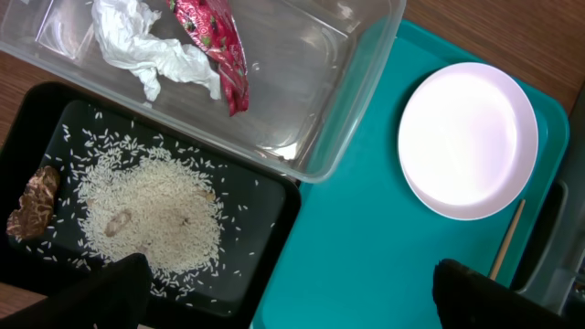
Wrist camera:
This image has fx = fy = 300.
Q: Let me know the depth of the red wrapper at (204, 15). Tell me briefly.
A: 28.1 cm or so.
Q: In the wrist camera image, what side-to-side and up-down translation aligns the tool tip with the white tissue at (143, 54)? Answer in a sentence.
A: That's 13.9 cm left and 4.5 cm up.
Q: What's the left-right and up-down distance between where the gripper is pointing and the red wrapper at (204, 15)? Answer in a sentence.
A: You'd go 8.6 cm left and 7.7 cm up.
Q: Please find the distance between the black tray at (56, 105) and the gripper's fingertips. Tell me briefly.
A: Looks like 32.0 cm.
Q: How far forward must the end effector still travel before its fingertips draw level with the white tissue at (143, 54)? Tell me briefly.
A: Roughly 21.7 cm ahead of the tips.
